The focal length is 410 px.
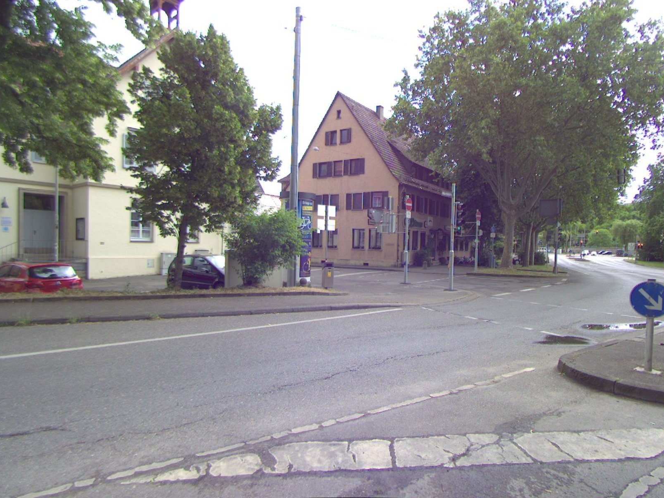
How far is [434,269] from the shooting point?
27.5m

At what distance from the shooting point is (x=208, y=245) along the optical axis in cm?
2577

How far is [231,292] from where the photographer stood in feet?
36.0

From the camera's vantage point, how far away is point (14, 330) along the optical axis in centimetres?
682

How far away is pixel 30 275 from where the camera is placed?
12497 millimetres

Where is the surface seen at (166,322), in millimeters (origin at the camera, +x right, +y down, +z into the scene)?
(-3075, 1317, 7789)

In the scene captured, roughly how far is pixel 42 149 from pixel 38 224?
12.2 metres

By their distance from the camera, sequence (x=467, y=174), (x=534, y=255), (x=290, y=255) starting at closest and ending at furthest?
(x=290, y=255)
(x=467, y=174)
(x=534, y=255)

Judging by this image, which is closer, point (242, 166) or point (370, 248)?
point (242, 166)

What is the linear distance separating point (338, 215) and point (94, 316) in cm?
2821

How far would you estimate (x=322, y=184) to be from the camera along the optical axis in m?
36.4

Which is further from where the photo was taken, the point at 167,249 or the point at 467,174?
the point at 467,174

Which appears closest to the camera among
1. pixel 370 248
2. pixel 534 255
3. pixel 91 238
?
pixel 91 238

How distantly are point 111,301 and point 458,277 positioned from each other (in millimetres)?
17280

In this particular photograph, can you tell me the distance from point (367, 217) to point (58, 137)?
74.1 ft

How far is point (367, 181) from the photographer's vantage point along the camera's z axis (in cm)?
3369

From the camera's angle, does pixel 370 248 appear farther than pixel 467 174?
No

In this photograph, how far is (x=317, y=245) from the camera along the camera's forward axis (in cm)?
3672

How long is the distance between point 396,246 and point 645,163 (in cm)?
6836

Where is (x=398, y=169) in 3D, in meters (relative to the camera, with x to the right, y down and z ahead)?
(5.56, -6.45, 34.05)

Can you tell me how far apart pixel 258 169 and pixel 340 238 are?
2323 cm

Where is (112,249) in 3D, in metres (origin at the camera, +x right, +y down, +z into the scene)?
(-11.36, 0.03, 21.87)

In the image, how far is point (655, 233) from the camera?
6892 cm
